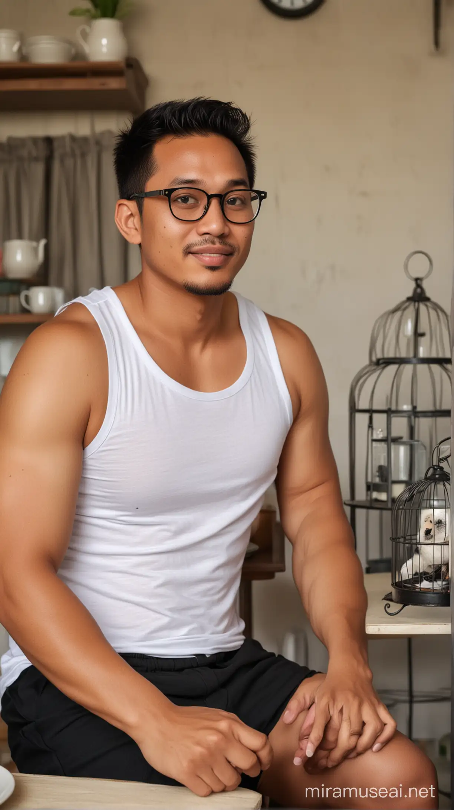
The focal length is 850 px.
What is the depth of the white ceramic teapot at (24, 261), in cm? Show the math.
Edges: (2, 260), (43, 259)
Real size ≈ 13.8 cm
Size in pixels = √((43 − 2)² + (260 − 259)²) = 41 px
Depth = focal length × real size / size in pixels = 850 × 13.8 / 41 = 286.1 cm
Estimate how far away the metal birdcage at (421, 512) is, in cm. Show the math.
Edges: (440, 441), (439, 606)
Real size ≈ 32.4 cm
Size in pixels = √((440 − 439)² + (606 − 441)²) = 165 px
Depth = focal length × real size / size in pixels = 850 × 32.4 / 165 = 166.9 cm
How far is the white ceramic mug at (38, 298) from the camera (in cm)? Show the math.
Edges: (20, 300), (53, 300)
Real size ≈ 10.9 cm
Size in pixels = 53 − 20 = 33 px
Depth = focal length × real size / size in pixels = 850 × 10.9 / 33 = 280.8 cm
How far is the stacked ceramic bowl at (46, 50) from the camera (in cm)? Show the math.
Edges: (24, 49), (75, 51)
Real size ≈ 16.7 cm
Size in pixels = √((75 − 24)² + (51 − 49)²) = 51 px
Depth = focal length × real size / size in pixels = 850 × 16.7 / 51 = 278.3 cm
